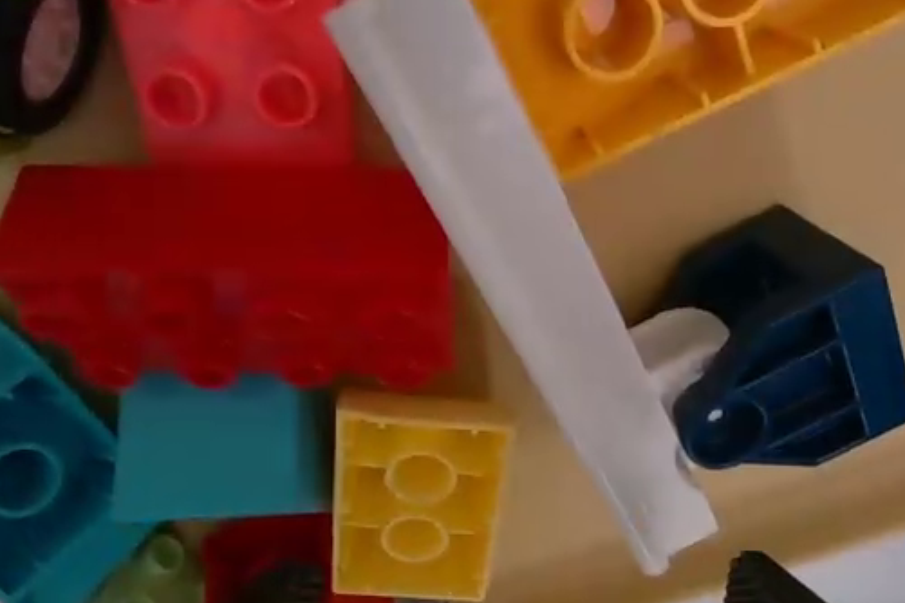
- If the picture stays fixed, which way must the frame move to put the larger orange-yellow block @ (710, 17) in the centre, left or right?
- right
- If you cut the photo vertically between the small yellow block @ (419, 497) and the larger orange-yellow block @ (710, 17), would the larger orange-yellow block @ (710, 17) be on the right-hand piece?
- yes
- Suppose the wrist-camera picture is spun 180 degrees. Of the larger orange-yellow block @ (710, 17) or the small yellow block @ (419, 497), which ends up closer to the image's bottom?
- the larger orange-yellow block
